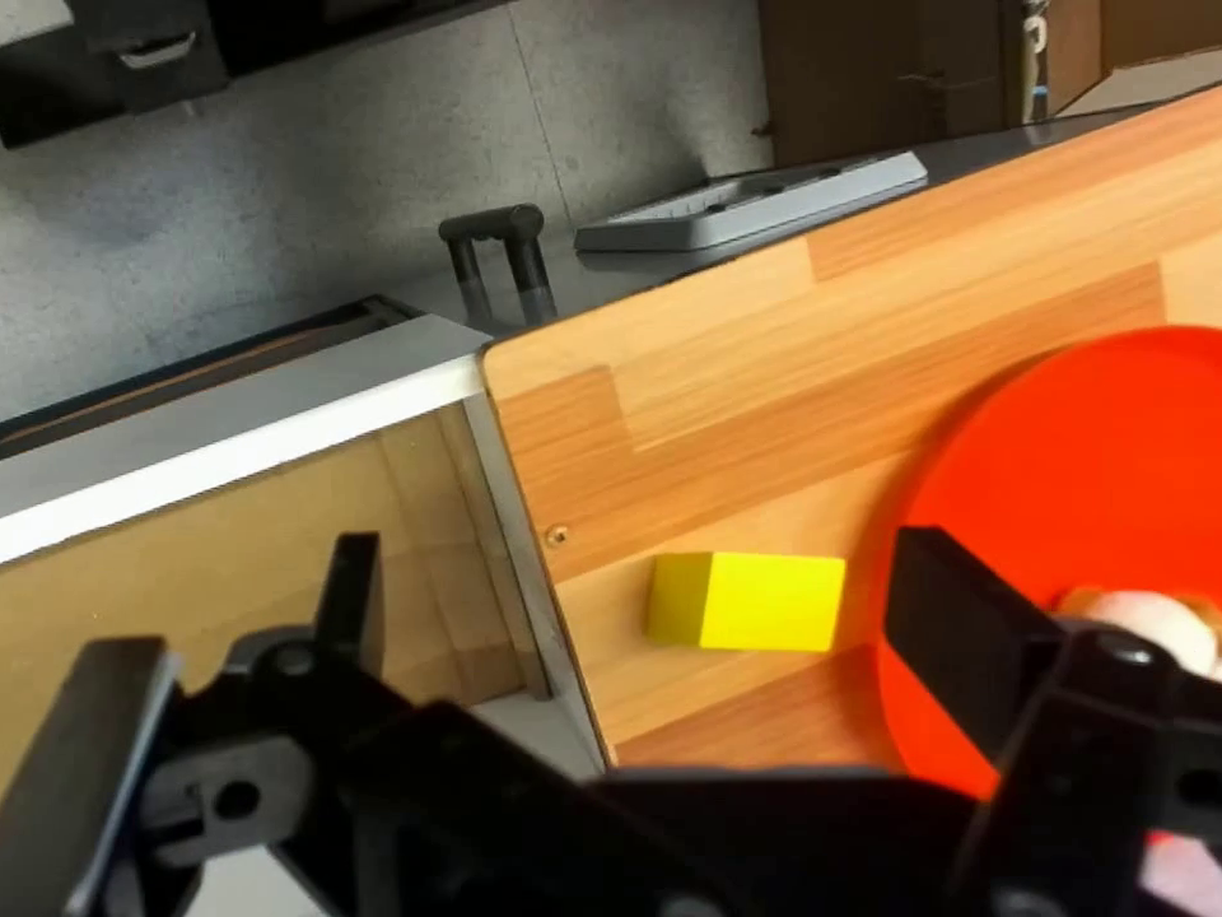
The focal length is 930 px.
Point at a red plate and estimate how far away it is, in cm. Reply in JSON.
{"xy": [1111, 479], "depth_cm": 31.6}
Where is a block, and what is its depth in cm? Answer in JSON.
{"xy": [732, 600], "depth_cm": 28.4}
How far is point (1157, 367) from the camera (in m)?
0.308
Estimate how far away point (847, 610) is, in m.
0.314
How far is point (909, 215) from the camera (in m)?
0.291
